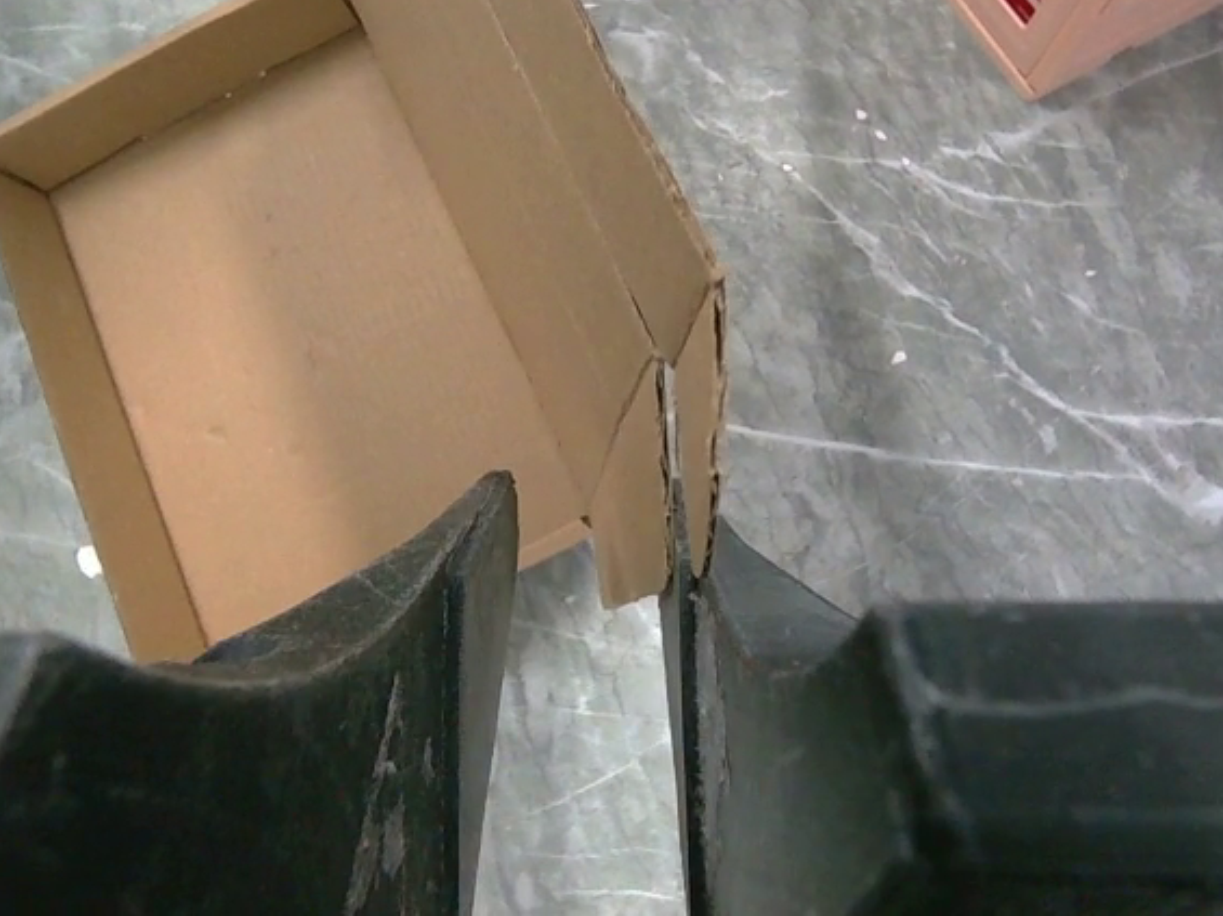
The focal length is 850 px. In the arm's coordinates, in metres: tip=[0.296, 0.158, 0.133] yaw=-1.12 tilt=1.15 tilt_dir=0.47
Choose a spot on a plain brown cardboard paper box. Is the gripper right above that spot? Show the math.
Plain brown cardboard paper box: pixel (356, 250)
Where the gripper would land: (619, 550)
Offset right in the picture ≈ -0.088 m
Offset up in the picture ≈ 0.096 m
Picture right, in the arm's axes = (cos(yaw), sin(yaw)) = (cos(-1.12), sin(-1.12)) = (0.436, -0.900)
Picture up, in the arm's axes = (-sin(yaw), cos(yaw)) = (0.900, 0.436)
Move = offset right · picture right + offset up · picture up = -0.088 · (0.436, -0.900) + 0.096 · (0.900, 0.436) = (0.048, 0.121) m
Goal = tip + move = (0.296, 0.158) + (0.048, 0.121) = (0.344, 0.279) m
Length of the move = √(0.048² + 0.121²) = 0.130 m
Lined up (within 0.02 m)? 0.130 ≥ 0.02, so no
